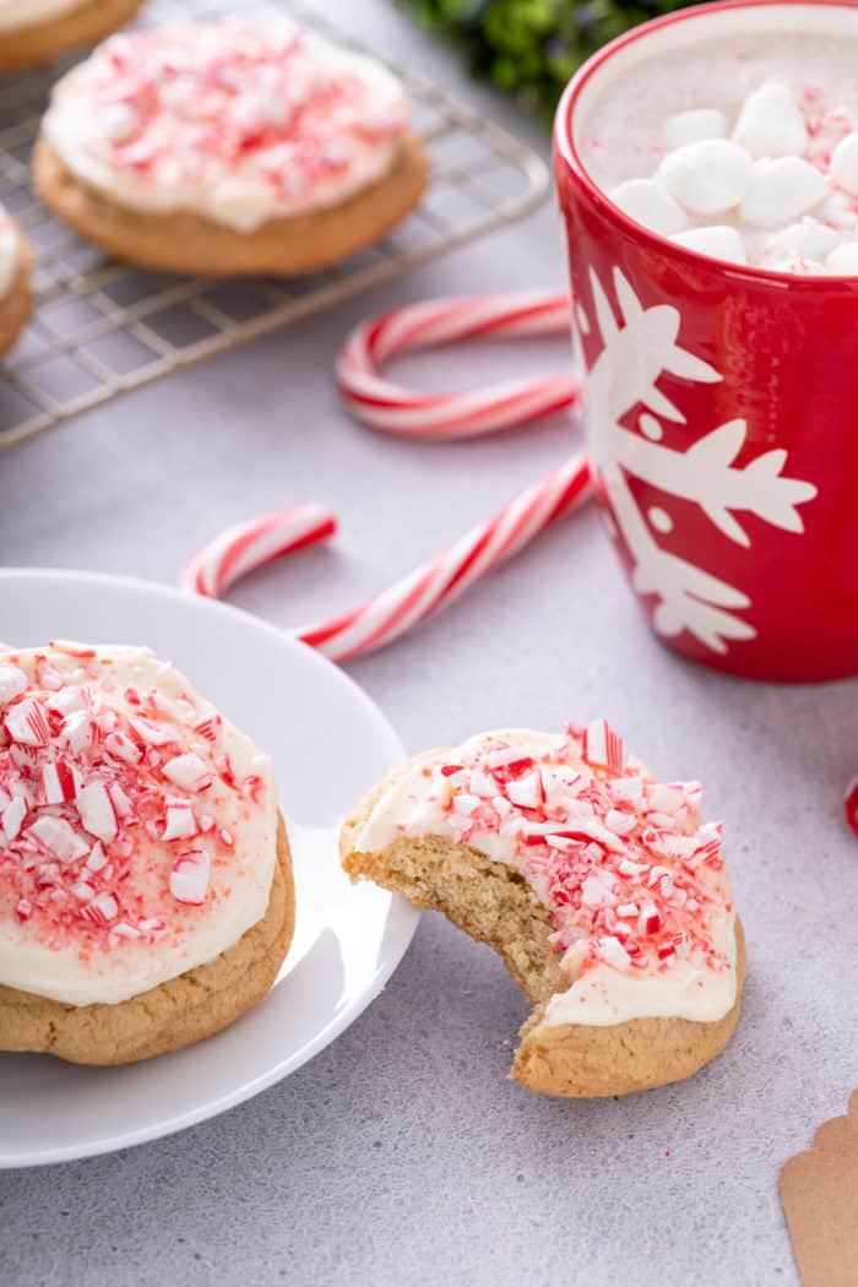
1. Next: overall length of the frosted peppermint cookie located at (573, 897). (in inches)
It measures roughly 3.0 in.
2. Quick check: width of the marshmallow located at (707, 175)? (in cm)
Best guess: 1.8 cm.
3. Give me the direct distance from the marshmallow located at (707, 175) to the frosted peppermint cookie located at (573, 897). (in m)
The distance is about 0.145 m.
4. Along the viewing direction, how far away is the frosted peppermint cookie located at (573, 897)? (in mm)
Looks like 424 mm.
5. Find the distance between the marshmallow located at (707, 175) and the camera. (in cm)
Somewhere near 46.3 cm.
